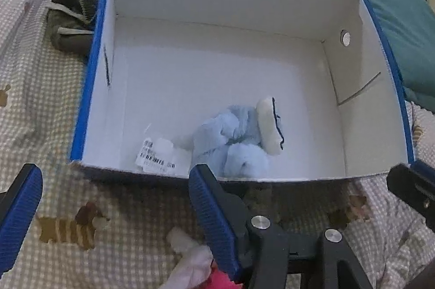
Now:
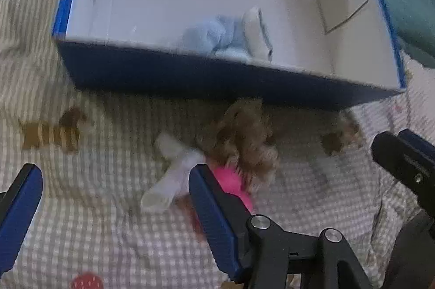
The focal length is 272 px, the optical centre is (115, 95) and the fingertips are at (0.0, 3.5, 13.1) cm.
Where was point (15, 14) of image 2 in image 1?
[30, 96]
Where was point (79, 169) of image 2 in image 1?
[95, 265]
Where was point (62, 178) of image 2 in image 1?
[79, 273]
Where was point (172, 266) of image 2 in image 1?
out of view
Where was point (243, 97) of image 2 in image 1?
[254, 188]
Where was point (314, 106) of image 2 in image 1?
[323, 186]
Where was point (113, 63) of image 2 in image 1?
[129, 178]
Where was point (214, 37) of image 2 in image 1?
[227, 134]
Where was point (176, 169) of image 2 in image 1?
[186, 264]
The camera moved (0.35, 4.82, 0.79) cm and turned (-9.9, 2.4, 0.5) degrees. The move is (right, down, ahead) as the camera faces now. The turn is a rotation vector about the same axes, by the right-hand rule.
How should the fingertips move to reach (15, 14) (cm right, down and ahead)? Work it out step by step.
In image 1: (30, 96)
Lens distortion: too large to triangulate
Depth ≈ 31.4 cm
Right of the camera ≈ -12.5 cm
Down from the camera ≈ -10.2 cm
Offset = (right, down, depth) - fingertips = (-12.5, -10.2, 31.4) - (0.0, 3.5, 13.1) = (-12.5, -13.7, 18.3) cm
If I closed now, would that point be between the fingertips? no
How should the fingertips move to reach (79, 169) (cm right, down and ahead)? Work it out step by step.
In image 1: (95, 265)
Lens distortion: too large to triangulate
Depth ≈ 20.7 cm
Right of the camera ≈ -2.8 cm
Down from the camera ≈ 5.8 cm
Offset = (right, down, depth) - fingertips = (-2.8, 5.8, 20.7) - (0.0, 3.5, 13.1) = (-2.8, 2.3, 7.6) cm
If I closed now, would that point be between the fingertips? no
